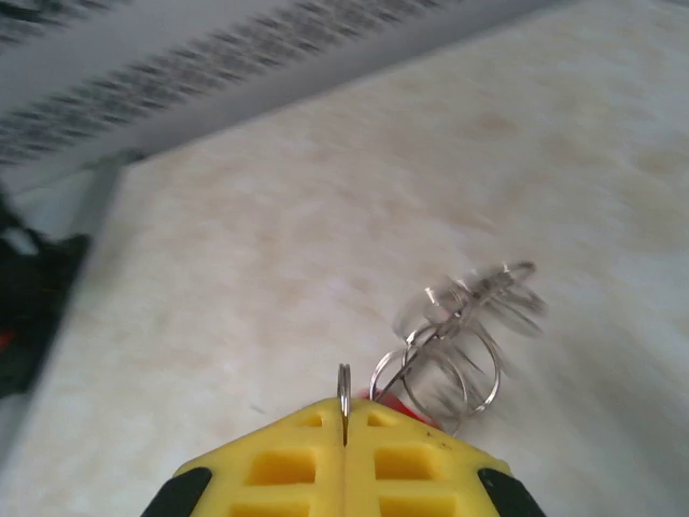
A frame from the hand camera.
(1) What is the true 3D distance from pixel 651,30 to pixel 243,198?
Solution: approximately 18.6 inches
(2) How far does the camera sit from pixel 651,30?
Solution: approximately 17.8 inches
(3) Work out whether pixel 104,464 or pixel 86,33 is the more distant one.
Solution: pixel 86,33
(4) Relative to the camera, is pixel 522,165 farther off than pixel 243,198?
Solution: no
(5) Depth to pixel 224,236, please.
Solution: approximately 15.9 inches
